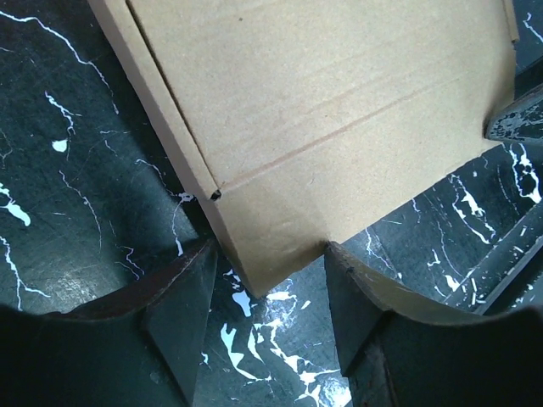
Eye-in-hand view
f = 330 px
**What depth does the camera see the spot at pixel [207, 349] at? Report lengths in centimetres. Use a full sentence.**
The estimated depth of the spot at pixel [207, 349] from the camera is 16.0cm.

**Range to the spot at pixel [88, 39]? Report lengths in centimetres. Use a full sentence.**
The estimated depth of the spot at pixel [88, 39] from the camera is 14.7cm.

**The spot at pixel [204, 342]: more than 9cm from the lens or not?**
yep

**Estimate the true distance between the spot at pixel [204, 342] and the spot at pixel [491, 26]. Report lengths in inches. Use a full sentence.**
A string stretched from the spot at pixel [204, 342] to the spot at pixel [491, 26] would measure 8.3in.

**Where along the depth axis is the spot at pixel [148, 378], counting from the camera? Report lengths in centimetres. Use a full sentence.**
Relative to the camera, the spot at pixel [148, 378] sits at a depth of 7.2cm.

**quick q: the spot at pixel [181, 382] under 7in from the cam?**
yep

